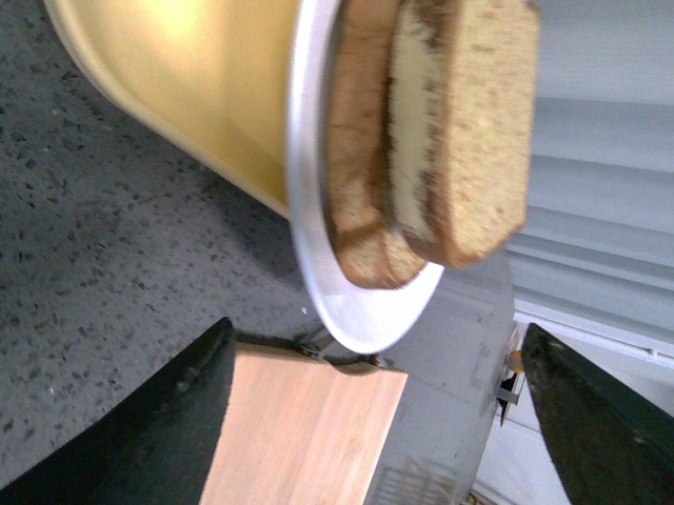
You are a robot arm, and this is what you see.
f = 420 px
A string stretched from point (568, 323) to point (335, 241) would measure 109.8 centimeters.
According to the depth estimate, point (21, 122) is 9.6 centimeters from the camera.
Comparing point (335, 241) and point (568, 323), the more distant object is point (568, 323).
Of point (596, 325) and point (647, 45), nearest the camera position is point (647, 45).
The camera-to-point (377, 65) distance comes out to 12.6 centimeters.
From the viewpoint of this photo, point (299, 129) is 11.7 centimeters away.
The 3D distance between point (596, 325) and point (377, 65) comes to 109.7 centimeters.
